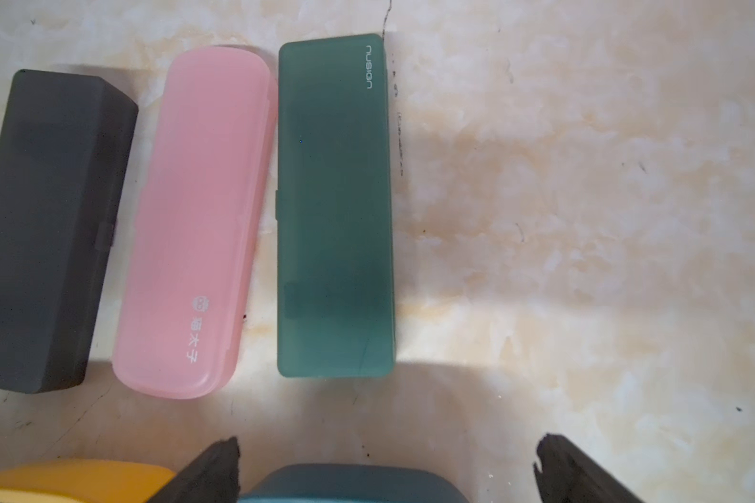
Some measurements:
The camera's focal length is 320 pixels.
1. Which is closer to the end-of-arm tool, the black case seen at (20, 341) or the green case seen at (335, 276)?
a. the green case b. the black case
a
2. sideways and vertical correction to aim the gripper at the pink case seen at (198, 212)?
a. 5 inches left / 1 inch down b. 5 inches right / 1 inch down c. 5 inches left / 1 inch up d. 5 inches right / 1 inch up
c
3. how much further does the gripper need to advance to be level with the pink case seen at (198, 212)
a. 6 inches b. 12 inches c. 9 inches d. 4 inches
a
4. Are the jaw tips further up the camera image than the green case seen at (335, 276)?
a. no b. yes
a
